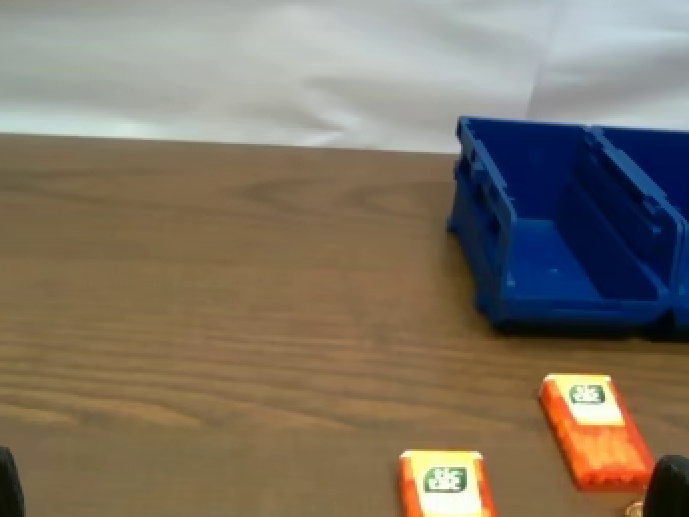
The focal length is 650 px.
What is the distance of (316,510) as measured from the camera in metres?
0.284

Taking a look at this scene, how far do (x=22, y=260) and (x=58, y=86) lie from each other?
224 mm

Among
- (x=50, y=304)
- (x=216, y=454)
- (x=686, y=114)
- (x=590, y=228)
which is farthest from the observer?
(x=686, y=114)

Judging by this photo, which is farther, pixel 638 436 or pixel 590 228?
pixel 590 228

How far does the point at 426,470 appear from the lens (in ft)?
0.954

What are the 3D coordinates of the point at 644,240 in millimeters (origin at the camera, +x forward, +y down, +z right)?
(395, -11, 180)

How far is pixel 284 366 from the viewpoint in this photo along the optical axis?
359 millimetres

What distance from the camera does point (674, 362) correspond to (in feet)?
1.280

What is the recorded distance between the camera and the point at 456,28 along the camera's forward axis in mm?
560

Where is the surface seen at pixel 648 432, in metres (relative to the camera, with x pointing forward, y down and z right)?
(0.340, 0.090, 0.157)

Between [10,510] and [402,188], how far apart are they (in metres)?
0.482

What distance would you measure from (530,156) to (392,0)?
0.180m

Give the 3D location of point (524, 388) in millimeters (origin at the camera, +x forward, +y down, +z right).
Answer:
(361, 71, 99)

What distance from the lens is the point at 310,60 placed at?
1.876ft

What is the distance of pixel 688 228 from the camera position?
36.5 cm

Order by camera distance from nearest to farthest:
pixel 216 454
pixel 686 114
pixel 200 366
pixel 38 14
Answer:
pixel 216 454, pixel 200 366, pixel 38 14, pixel 686 114

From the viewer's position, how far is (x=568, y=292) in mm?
441

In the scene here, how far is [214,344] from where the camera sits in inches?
14.59

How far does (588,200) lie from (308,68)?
10.45 inches

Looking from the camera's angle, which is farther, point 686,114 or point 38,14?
point 686,114

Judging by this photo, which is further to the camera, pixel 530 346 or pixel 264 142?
pixel 264 142

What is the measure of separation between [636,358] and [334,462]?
199 millimetres

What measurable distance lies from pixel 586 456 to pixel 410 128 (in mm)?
376
